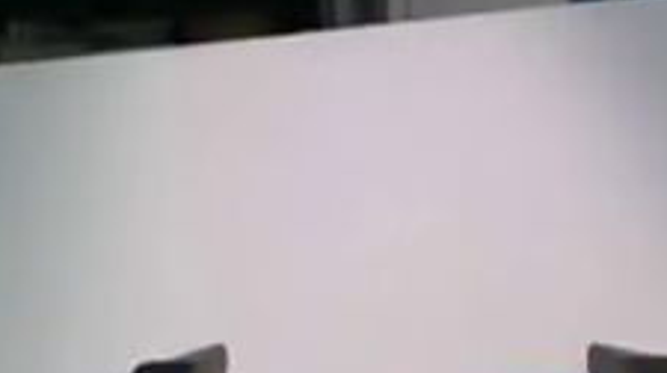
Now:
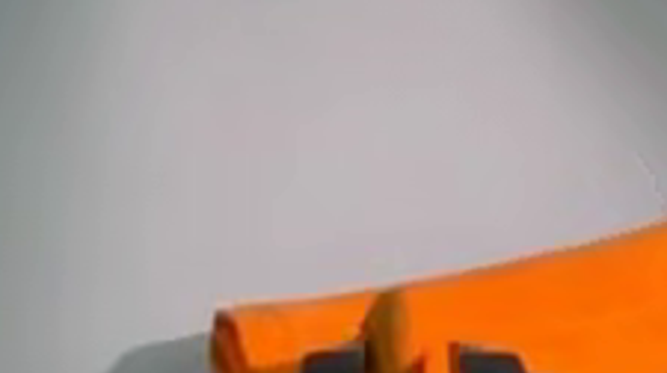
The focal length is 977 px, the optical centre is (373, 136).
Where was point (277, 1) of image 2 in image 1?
[341, 281]
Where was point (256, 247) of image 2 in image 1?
out of view
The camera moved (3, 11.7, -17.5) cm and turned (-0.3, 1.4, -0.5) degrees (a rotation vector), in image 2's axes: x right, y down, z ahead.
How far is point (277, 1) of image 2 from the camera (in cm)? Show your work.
Same point in image 1: (341, 281)
Lens distortion: small
Corrected for the turn = (341, 281) rotated by (0.3, -1.4, 0.5) degrees = (316, 276)
Shift in y = 276 - 1 = 275 px
Pixels from centre = 276 - 136 = 140 px
Depth = (focal length * move down - pixels from centre * move ahead) / shift = (977 * 11.7 - 140 * (-17.5)) / 275 = (11430.9 - (-2450)) / 275 = 13880.9 / 275 = 50.5 cm
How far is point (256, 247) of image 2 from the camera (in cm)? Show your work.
Same point in image 1: out of view, so can't triangulate
Depth ≈ 33.5 cm
